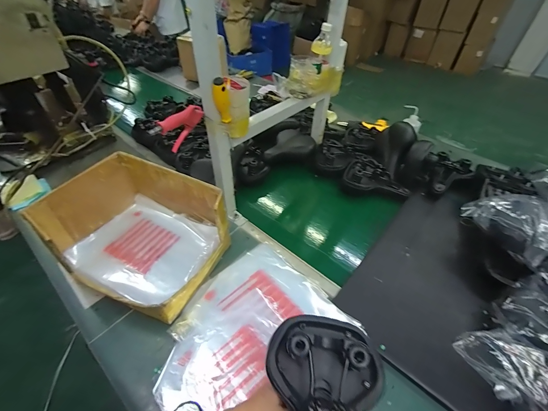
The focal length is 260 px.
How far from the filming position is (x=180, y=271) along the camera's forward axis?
760 millimetres

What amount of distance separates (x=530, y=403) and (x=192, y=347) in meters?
0.689

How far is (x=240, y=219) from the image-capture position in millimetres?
926

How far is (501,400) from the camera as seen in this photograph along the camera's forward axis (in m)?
0.524

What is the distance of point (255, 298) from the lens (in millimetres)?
722

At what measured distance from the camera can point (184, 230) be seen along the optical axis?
867mm

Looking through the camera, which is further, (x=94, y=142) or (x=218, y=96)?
(x=94, y=142)

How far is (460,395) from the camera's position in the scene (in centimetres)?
58.1

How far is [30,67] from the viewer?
2.736 ft

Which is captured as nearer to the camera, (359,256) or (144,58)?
(359,256)

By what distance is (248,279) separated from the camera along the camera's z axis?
0.765 m

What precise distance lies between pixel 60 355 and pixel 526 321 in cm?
174.3

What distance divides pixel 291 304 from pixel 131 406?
1.346 feet

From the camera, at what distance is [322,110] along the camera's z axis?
106.1 cm

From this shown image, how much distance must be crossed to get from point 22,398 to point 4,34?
4.634 ft

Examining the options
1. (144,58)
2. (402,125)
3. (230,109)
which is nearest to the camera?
(230,109)

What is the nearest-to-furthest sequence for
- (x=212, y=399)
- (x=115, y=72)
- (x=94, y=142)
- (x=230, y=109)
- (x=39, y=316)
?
(x=212, y=399)
(x=230, y=109)
(x=94, y=142)
(x=39, y=316)
(x=115, y=72)

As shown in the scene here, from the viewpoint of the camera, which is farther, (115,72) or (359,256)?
(115,72)

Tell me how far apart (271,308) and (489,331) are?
516mm

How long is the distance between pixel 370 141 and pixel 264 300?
87.0 centimetres

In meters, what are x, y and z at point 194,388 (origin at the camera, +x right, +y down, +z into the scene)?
(-0.174, 0.401, 0.574)

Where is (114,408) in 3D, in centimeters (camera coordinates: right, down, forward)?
(-66.1, 83.9, 108.4)

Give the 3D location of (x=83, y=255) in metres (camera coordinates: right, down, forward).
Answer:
(-0.551, 0.145, 0.758)
